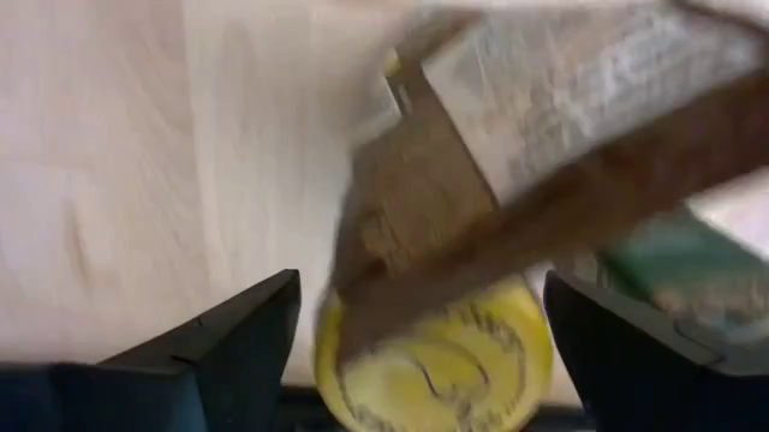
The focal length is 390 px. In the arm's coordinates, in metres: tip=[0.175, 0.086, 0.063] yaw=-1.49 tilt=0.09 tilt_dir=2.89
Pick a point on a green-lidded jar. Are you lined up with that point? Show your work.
Green-lidded jar: pixel (697, 276)
Spot straight below the gripper: (424, 283)
Gap right in the image ≈ 0.080 m
Gap up in the image ≈ 0.001 m
Image right, in the arm's axes = (cos(yaw), sin(yaw)) = (cos(-1.49), sin(-1.49)) = (0.081, -0.997)
Image up, in the arm's axes = (-sin(yaw), cos(yaw)) = (0.997, 0.081)
Move = gap right · image right + gap up · image up = 0.080 · (0.081, -0.997) + 0.001 · (0.997, 0.081) = (0.007, -0.080) m
New position = tip + move = (0.175, 0.086) + (0.007, -0.080) = (0.182, 0.006) m
Distance to move = √(0.007² + (-0.080)²) = 0.080 m
Lined up (within 0.02 m)? 0.080 ≥ 0.02, so no
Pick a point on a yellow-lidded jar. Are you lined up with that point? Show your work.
Yellow-lidded jar: pixel (433, 361)
Spot straight below the gripper: (424, 283)
Gap right in the image ≈ 0.000 m
Gap up in the image ≈ 0.007 m, after correcting for the viewing angle (in raw pixels, the point is below the landing spot)
Image right, in the arm's axes = (cos(yaw), sin(yaw)) = (cos(-1.49), sin(-1.49)) = (0.081, -0.997)
Image up, in the arm's axes = (-sin(yaw), cos(yaw)) = (0.997, 0.081)
Move = gap right · image right + gap up · image up = 0.000 · (0.081, -0.997) + 0.007 · (0.997, 0.081) = (0.007, 0.001) m
New position = tip + move = (0.175, 0.086) + (0.007, 0.001) = (0.182, 0.087) m
Distance to move = √(0.007² + 0.001²) = 0.007 m
Lined up (within 0.02 m)? 0.007 < 0.02, so yes
